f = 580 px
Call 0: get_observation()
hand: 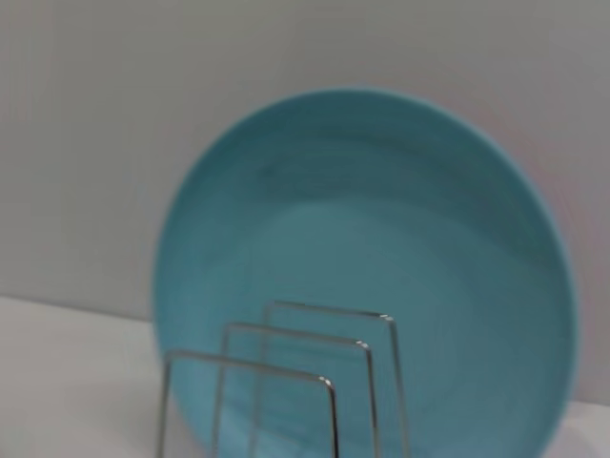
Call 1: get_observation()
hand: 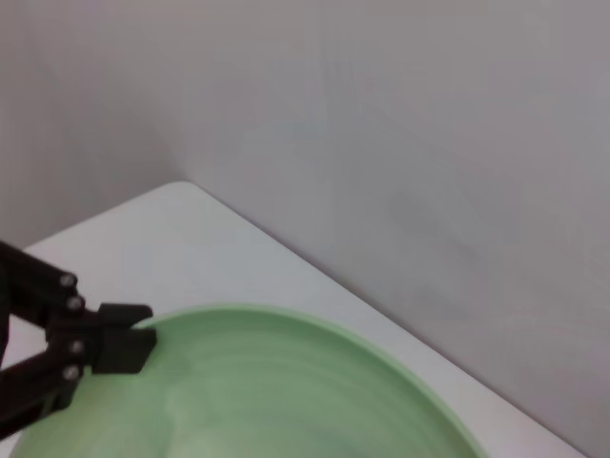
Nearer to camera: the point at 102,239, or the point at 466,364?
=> point at 466,364
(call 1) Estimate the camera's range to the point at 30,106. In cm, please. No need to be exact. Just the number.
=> 90
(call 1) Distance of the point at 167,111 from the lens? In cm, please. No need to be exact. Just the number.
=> 65
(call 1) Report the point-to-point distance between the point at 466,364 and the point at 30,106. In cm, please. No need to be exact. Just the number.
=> 76
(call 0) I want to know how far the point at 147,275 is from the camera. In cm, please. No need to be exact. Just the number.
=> 64
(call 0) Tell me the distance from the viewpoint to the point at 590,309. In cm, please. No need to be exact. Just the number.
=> 44
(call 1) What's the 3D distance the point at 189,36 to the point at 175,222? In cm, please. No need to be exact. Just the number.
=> 22
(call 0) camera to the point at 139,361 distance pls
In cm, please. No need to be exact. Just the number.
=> 59
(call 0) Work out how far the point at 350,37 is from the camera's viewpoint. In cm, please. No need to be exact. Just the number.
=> 49
